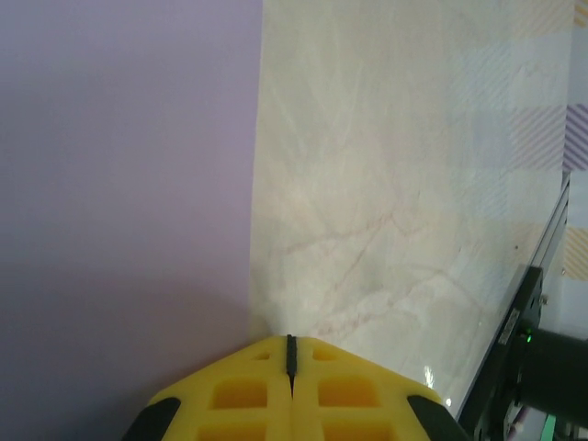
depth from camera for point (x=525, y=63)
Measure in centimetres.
Around 25.0 cm

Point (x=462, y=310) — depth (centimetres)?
Around 21.1 cm

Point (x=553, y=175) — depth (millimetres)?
Around 396 mm

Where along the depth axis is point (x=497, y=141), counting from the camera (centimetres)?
Around 22.3 cm

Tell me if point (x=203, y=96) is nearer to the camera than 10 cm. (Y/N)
Y

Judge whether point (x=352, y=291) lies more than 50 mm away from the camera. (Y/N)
Y

